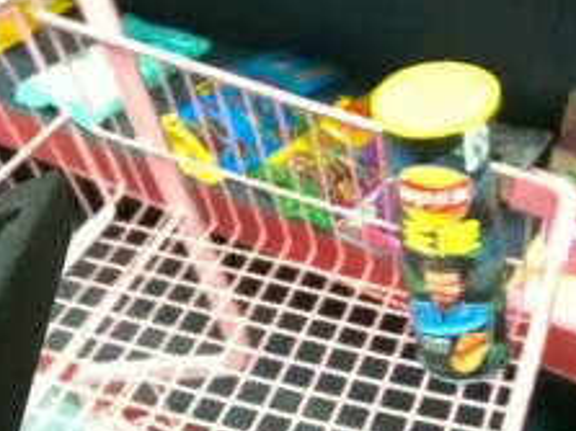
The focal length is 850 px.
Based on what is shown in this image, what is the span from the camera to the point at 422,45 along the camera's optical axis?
0.96 metres

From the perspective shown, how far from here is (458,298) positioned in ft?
1.62

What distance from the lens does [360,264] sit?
791mm

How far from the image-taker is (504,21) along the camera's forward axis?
35.03 inches

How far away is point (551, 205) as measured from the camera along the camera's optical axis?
52.6 centimetres

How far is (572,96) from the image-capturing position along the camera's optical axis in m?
0.90

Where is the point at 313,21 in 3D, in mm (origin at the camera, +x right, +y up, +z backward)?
(34, 234, -1025)

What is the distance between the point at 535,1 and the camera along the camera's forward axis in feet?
2.81

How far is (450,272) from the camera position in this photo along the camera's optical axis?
1.584 ft

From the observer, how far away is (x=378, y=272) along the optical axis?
2.560ft
